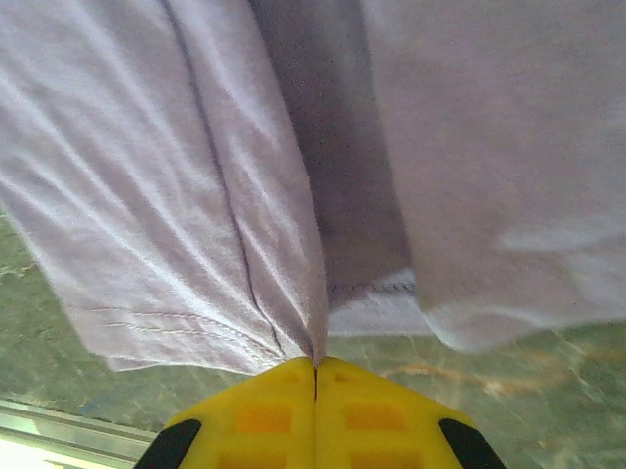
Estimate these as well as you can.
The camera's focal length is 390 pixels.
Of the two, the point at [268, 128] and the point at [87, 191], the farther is the point at [87, 191].
